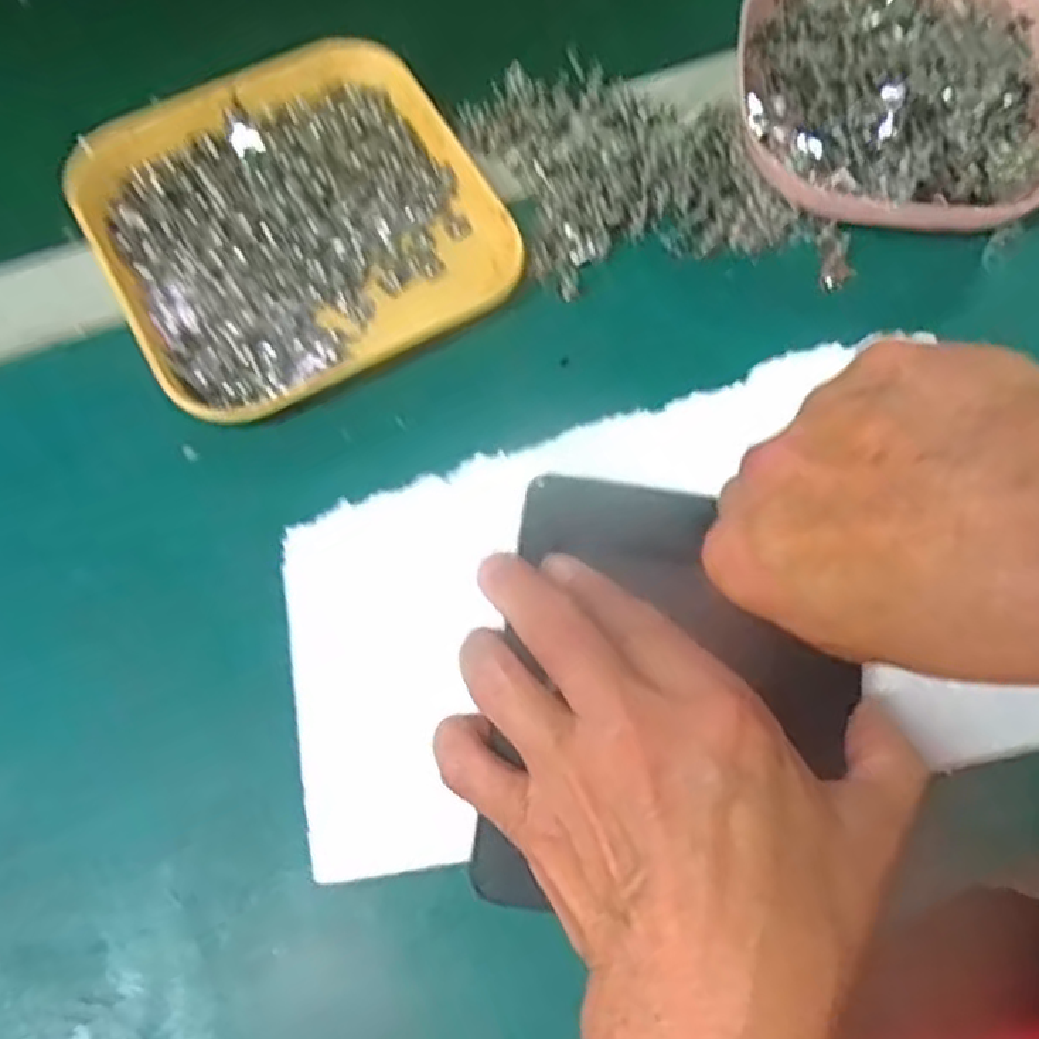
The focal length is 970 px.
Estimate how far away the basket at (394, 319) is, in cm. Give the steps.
Endpoints: (118, 305), (459, 140)
Actual size ≈ 15.3 cm
Size in pixels = √((459 - 118)² + (305 - 140)²) = 379 px
Depth = focal length × actual size / size in pixels = 970 × 15.3 / 379 = 39.2 cm
